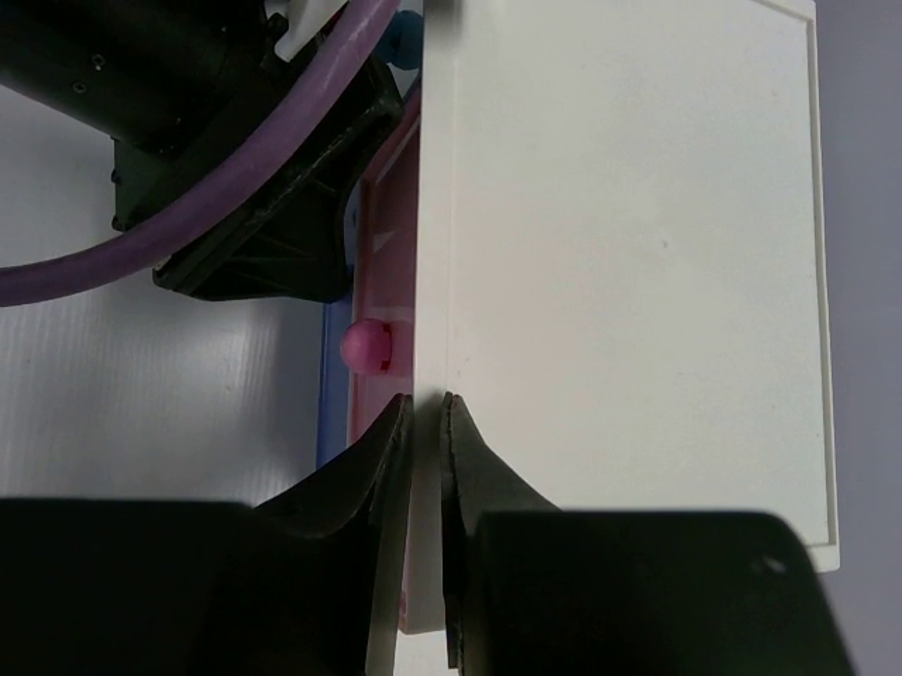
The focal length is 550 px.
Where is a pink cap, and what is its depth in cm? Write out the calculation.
Position in the image: (368, 337)
Edge pixels: (366, 320), (366, 373)
Size in the image = 373 - 320 = 53 px
True size ~ 1.7 cm
Depth = focal length * true size / size in the image = 550 * 1.7 / 53 = 17.6 cm
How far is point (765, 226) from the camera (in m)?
0.212
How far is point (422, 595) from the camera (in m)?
0.138
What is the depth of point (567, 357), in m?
0.181
